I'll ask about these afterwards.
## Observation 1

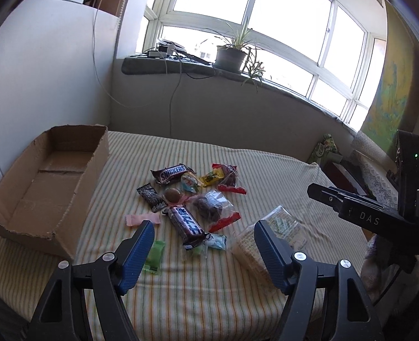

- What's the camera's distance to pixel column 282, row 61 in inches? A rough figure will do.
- 50 in
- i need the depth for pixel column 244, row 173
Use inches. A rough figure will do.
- 15 in
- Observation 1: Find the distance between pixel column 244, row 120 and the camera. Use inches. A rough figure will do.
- 30 in
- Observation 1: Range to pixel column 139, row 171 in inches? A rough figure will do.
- 12 in
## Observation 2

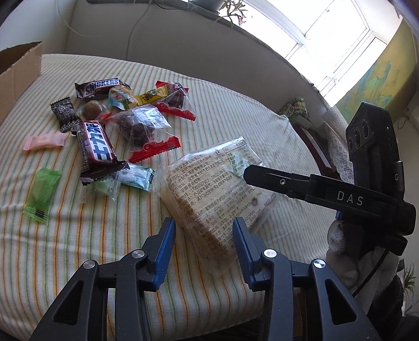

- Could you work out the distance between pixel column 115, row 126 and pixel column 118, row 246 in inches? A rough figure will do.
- 5 in
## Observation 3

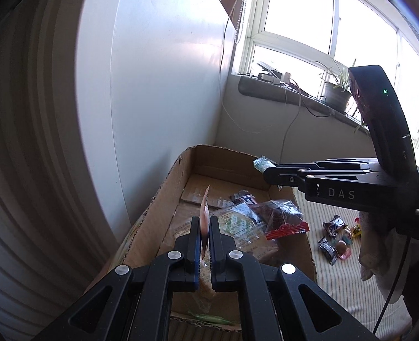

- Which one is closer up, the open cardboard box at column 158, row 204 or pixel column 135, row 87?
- pixel column 135, row 87
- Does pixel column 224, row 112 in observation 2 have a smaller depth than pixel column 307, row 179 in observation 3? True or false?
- false
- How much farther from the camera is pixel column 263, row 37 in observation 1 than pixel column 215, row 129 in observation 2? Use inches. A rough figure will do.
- 34 in
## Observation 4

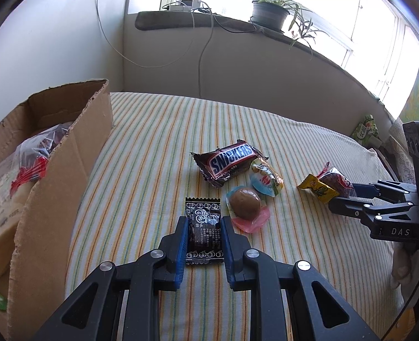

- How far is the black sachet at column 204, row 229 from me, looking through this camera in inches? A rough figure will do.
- 4 in
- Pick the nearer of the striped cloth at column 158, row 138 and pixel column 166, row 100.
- the striped cloth at column 158, row 138
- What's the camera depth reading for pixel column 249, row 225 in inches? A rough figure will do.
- 5 in
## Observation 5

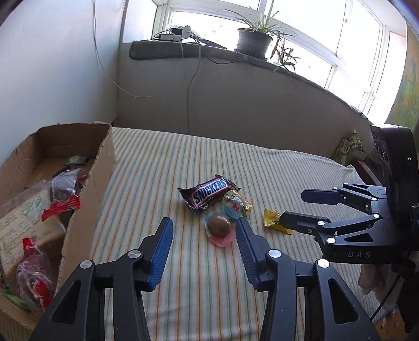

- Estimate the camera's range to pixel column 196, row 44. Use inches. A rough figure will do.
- 19 in
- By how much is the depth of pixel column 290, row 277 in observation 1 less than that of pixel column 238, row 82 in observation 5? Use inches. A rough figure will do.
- 20 in
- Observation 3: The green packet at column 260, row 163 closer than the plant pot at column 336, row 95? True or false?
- true
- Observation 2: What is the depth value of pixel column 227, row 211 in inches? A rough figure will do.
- 5 in
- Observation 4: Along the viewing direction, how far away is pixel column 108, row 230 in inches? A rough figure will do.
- 4 in
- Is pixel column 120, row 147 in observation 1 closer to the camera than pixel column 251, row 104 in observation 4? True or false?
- true
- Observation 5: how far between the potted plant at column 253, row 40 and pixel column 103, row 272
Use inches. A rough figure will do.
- 29 in
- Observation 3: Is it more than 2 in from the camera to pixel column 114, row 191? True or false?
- true
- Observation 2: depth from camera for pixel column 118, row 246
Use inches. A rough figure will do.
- 4 in
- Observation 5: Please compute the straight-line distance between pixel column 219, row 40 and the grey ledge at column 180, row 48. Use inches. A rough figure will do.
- 32 in
